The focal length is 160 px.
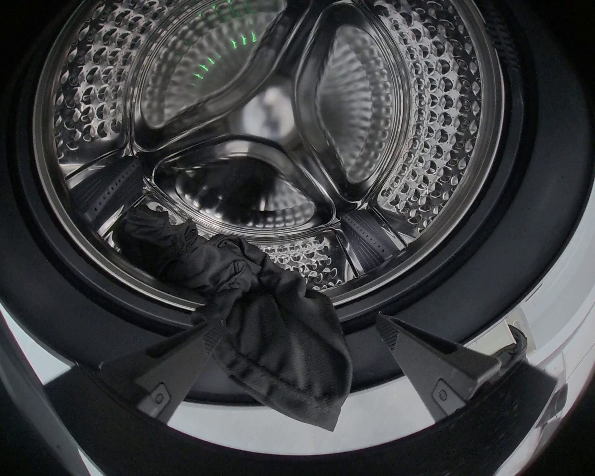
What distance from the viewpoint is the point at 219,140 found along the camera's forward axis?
0.206m

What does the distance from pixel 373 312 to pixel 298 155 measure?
249 millimetres

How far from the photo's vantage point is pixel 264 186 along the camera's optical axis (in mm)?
294

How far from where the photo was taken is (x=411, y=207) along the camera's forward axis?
0.237m

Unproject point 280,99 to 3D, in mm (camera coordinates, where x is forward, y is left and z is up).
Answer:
(178, 22, 189)

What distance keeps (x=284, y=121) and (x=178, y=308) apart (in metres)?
0.257

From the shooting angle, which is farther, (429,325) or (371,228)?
(371,228)

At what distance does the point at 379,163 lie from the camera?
28.9cm

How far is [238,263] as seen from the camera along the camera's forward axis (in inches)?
7.62

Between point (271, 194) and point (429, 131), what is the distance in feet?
1.008

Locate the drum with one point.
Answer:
(428, 123)

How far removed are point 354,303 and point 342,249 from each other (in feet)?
0.618

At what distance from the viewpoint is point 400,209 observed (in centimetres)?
25.6

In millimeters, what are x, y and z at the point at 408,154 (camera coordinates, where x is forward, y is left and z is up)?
(239, -205, 153)

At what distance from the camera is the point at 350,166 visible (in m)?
0.287

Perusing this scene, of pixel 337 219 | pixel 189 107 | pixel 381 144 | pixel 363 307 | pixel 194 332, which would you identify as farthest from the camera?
pixel 337 219

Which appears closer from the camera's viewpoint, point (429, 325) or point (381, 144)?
point (429, 325)

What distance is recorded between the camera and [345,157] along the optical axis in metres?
0.271
